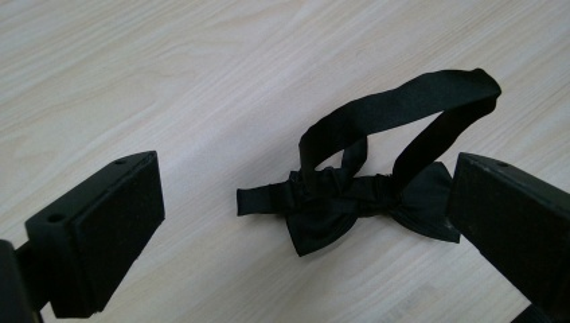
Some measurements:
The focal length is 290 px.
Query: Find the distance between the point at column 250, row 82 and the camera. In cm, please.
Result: Around 19.9 centimeters.
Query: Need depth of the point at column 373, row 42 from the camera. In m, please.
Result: Maybe 0.205 meters.
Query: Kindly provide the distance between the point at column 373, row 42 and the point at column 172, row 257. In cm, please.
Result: My estimate is 19.3 centimeters.
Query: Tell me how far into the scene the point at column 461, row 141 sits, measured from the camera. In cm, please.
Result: 18.5 centimeters from the camera.
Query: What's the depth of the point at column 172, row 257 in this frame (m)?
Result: About 0.170 meters.
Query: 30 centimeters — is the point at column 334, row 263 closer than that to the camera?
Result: Yep
